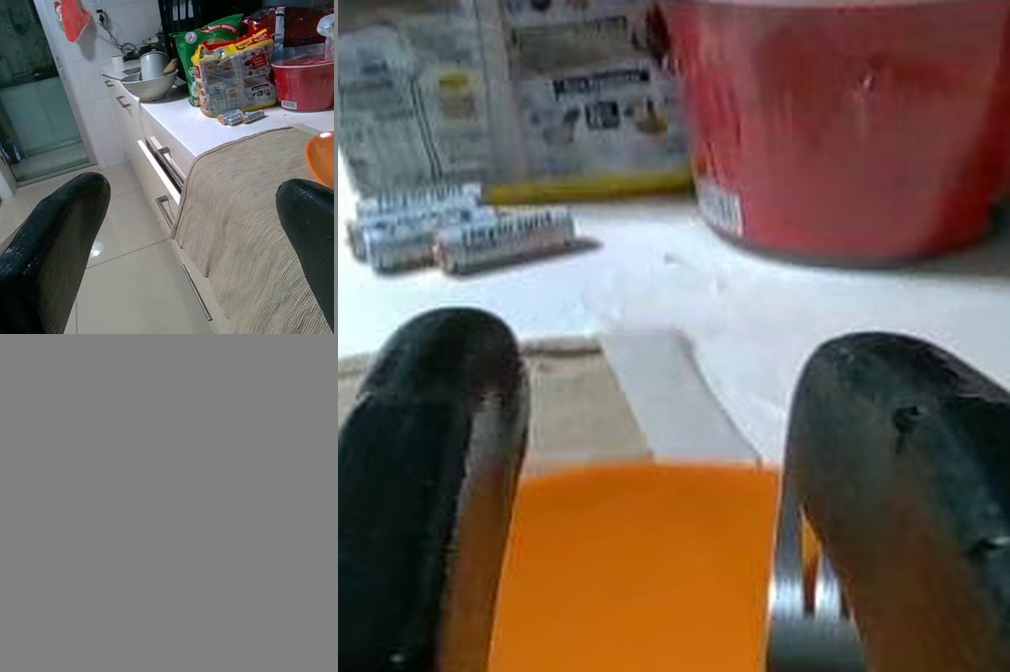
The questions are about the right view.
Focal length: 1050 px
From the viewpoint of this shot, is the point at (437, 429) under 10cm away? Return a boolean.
true

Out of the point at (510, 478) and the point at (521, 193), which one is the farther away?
the point at (521, 193)

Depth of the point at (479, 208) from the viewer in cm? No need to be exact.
36cm

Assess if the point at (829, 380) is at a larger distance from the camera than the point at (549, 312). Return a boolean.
false

